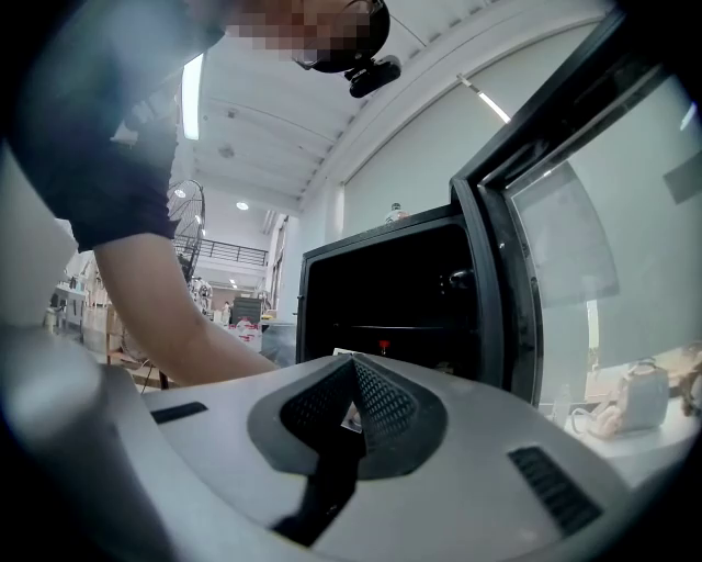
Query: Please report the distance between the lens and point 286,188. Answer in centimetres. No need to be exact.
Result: about 292 centimetres
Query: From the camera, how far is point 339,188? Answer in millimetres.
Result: about 2338 millimetres
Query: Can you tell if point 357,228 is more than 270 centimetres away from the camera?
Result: no
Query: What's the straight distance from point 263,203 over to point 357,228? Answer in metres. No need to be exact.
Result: about 2.18 metres
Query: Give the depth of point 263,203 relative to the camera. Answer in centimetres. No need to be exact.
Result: about 284 centimetres
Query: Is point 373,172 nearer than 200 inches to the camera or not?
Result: yes
